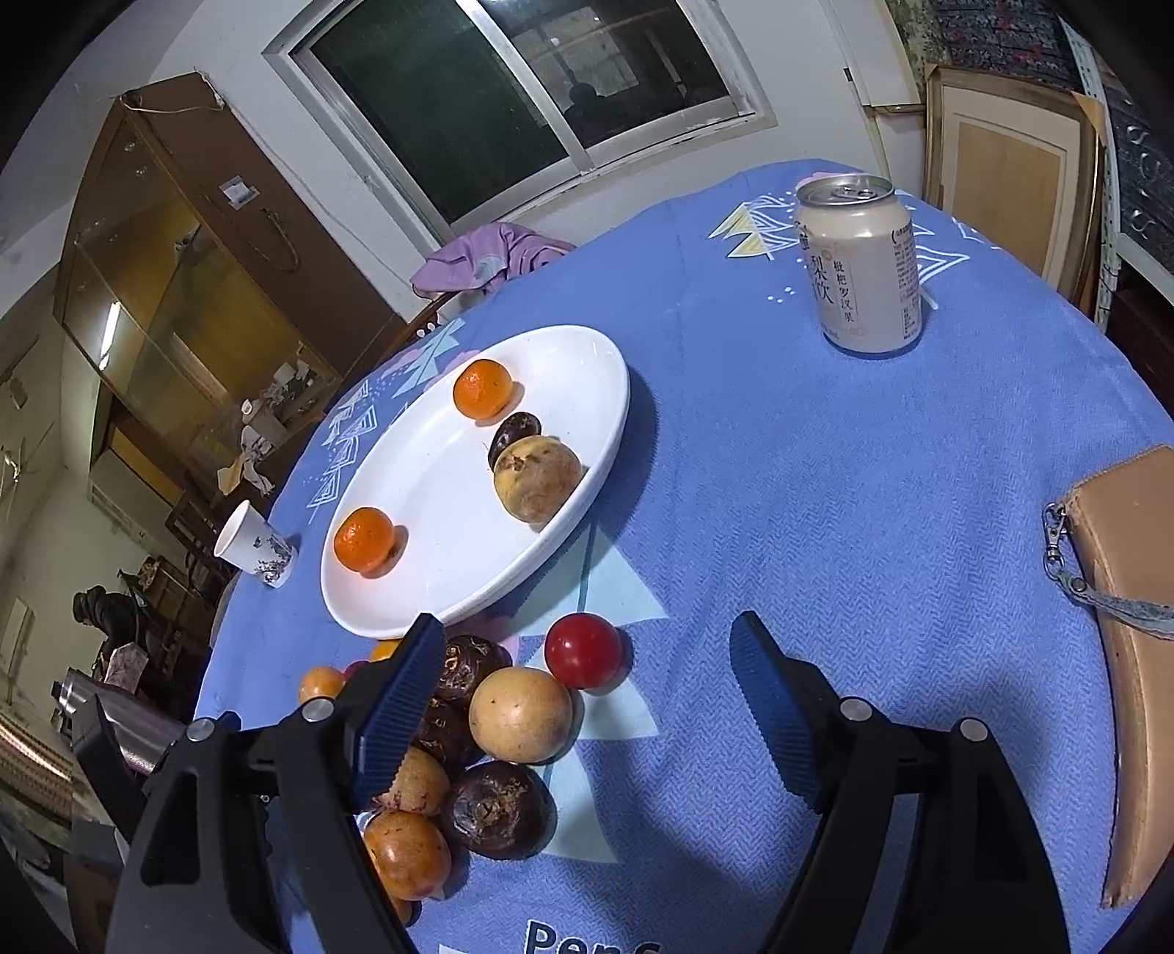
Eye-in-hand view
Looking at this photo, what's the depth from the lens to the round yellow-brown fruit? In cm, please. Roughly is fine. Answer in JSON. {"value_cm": 16}
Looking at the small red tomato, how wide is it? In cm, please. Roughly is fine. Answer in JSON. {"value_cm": 3}
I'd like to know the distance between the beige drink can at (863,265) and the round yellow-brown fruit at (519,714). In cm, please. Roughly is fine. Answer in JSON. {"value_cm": 25}
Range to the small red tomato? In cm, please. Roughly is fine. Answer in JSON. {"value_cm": 16}
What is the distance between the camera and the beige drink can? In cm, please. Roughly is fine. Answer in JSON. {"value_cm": 16}
